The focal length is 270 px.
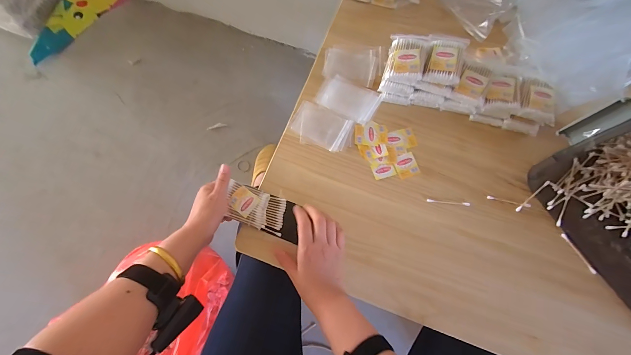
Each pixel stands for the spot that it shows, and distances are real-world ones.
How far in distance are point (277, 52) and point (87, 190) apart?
0.85 metres

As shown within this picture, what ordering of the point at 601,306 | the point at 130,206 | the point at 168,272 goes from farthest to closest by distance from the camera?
the point at 130,206
the point at 601,306
the point at 168,272

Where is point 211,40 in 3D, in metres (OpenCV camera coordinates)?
(-0.412, -0.546, 1.090)

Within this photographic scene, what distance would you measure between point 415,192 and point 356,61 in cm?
27.9

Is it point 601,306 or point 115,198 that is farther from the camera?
point 115,198

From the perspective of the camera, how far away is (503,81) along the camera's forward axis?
0.45 meters

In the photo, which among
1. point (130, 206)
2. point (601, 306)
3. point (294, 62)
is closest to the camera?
point (601, 306)

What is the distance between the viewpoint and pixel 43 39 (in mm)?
1037

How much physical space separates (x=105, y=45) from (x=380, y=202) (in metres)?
1.28

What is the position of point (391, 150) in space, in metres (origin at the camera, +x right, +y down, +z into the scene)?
(0.136, -0.049, 0.490)

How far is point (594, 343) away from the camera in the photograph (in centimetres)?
39.7

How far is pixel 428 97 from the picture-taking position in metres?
0.47

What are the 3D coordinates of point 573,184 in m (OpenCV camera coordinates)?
(0.431, 0.013, 0.458)

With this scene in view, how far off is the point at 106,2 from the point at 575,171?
1.63 meters

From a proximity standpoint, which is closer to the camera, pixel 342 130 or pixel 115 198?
pixel 342 130

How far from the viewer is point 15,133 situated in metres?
0.92

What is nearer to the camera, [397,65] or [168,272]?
[168,272]

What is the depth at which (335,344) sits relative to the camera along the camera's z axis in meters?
0.33

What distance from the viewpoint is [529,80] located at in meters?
0.47

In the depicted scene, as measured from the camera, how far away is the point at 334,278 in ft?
1.27

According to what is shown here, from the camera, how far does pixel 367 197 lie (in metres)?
0.47

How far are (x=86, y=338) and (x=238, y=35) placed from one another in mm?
1109

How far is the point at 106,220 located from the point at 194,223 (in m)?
0.74
